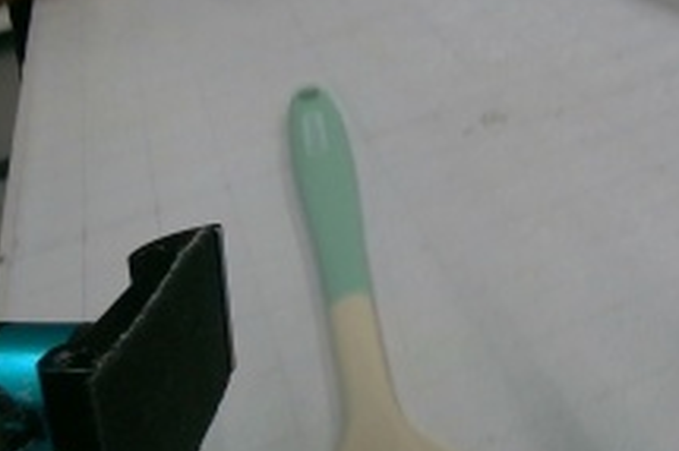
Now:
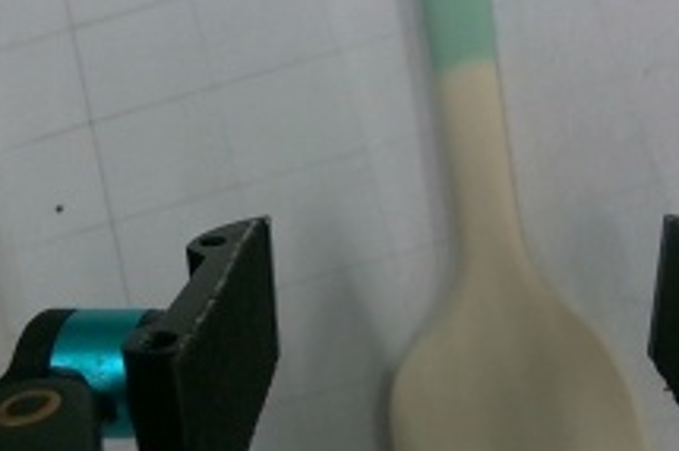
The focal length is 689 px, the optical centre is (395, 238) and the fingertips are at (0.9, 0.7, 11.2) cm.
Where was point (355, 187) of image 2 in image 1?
[273, 392]
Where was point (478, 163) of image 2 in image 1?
[359, 356]
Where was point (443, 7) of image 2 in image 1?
[333, 270]
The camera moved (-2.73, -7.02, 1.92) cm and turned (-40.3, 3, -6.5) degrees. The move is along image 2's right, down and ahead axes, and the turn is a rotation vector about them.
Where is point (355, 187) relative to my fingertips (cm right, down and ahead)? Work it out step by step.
Match in image 1: (273, 392)
Lens distortion: small
Without the rotation = (273, 392) rotated by (40.3, -3, 6.5) degrees = (230, -144)
Parallax in y = -144 - 187 = -331 px
Pixels from centre = -144 - 238 = -382 px
Depth = (focal length * move down - pixels from centre * move ahead) / parallax = (689 * (-7.02) - (-382) * 1.92) / (-331) = (-4836.78 - (-733.44)) / (-331) = -4103.34 / (-331) = 12.4 cm
Right of the camera = (x - centre x) * depth / focal length = (355 - 395) * 12.4 / 689 = -0.7 cm
Down from the camera = (y - centre y) * depth / focal length = (187 - 238) * 12.4 / 689 = -0.9 cm
From the fingertips = (right, down, depth) - fingertips = (-0.7, -0.9, 12.4) - (0.9, 0.7, 11.2) = (-1.6, -1.6, 1.2) cm
If I closed now, would that point be between the fingertips? no
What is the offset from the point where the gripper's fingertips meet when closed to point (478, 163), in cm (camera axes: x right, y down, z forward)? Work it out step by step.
Match in image 1: (359, 356)
Lens distortion: small
Without the rotation = (359, 356) rotated by (40.3, -3, 6.5) degrees = (329, -177)
Parallax in y = -177 - 163 = -340 px
Pixels from centre = -177 - 238 = -415 px
Depth = (focal length * move down - pixels from centre * move ahead) / parallax = (689 * (-7.02) - (-415) * 1.92) / (-340) = (-4836.78 - (-796.8)) / (-340) = -4039.98 / (-340) = 11.9 cm
Right of the camera = (x - centre x) * depth / focal length = (478 - 395) * 11.9 / 689 = 1.4 cm
Down from the camera = (y - centre y) * depth / focal length = (163 - 238) * 11.9 / 689 = -1.3 cm
From the fingertips = (right, down, depth) - fingertips = (1.4, -1.3, 11.9) - (0.9, 0.7, 11.2) = (0.5, -2.0, 0.7) cm
If I closed now, would that point be between the fingertips? maybe
